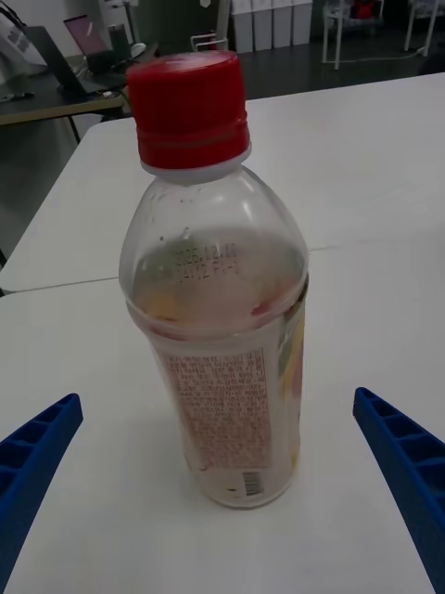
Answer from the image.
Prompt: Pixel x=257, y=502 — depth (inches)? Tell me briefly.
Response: Approximately 7.8 inches.

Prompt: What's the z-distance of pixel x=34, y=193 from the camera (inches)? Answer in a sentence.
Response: It's about 86.1 inches away.

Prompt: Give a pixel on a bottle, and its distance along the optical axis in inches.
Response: x=218, y=306, 4.3 inches

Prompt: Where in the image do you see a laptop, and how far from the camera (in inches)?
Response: x=88, y=37, 74.1 inches

